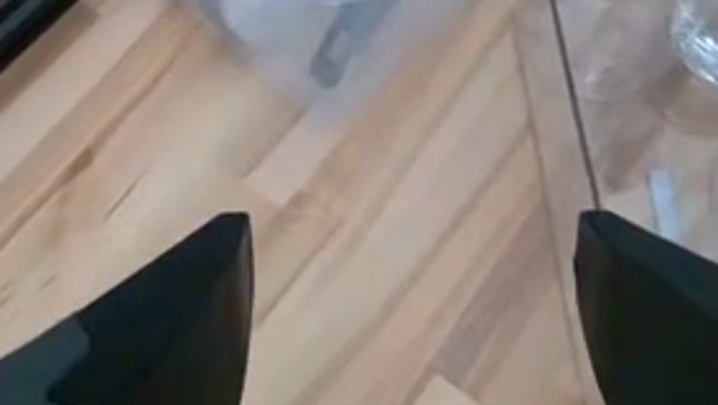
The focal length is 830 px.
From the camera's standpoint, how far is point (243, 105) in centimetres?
39.9

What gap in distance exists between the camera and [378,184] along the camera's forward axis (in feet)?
1.27

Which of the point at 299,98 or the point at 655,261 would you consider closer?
the point at 655,261

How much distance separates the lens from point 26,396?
62mm

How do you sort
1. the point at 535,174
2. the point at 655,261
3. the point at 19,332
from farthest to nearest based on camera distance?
the point at 535,174 > the point at 19,332 > the point at 655,261

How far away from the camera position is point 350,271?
37.3 cm

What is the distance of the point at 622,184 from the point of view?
0.38m

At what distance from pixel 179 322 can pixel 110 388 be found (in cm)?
1.2

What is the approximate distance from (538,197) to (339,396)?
0.13 meters

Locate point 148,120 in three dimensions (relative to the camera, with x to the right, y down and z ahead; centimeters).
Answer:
(-10.1, -4.0, 39.3)

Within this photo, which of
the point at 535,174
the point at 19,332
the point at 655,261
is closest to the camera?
the point at 655,261

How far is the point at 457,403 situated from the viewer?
1.164 ft

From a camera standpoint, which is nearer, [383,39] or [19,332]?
[19,332]

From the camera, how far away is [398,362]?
36.0cm

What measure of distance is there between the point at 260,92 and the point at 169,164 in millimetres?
56

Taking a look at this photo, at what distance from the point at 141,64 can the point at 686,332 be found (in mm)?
361

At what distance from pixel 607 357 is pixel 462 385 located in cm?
26.6

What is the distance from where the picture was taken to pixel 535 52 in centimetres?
41.3

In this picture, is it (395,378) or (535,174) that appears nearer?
(395,378)

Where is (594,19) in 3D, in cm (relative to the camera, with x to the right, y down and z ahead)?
(10.0, -7.8, 34.6)

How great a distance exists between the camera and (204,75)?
0.40 meters

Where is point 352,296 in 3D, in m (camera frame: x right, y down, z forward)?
(-0.003, 0.040, 0.369)

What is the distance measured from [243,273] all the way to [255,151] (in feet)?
0.97
